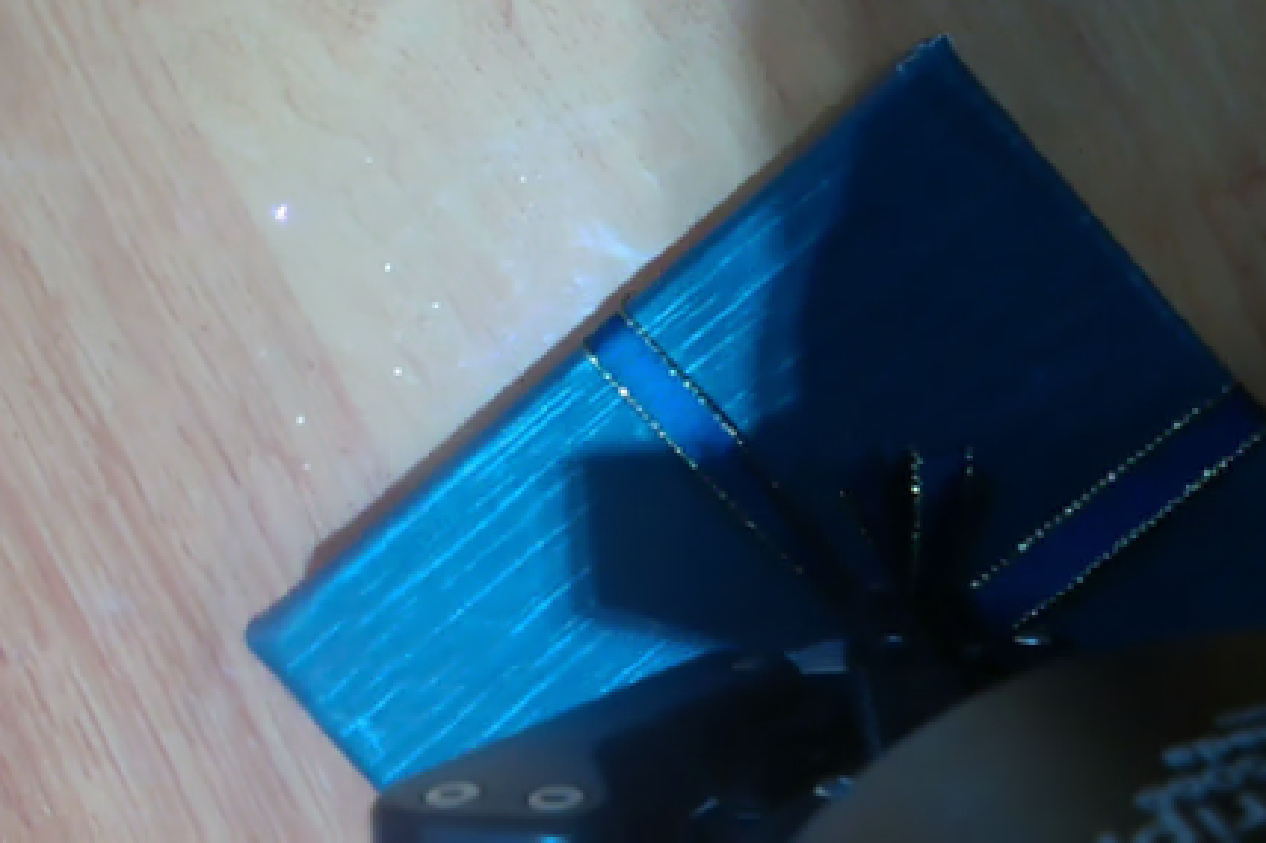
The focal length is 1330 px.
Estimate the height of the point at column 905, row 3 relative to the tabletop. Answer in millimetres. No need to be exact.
0mm.
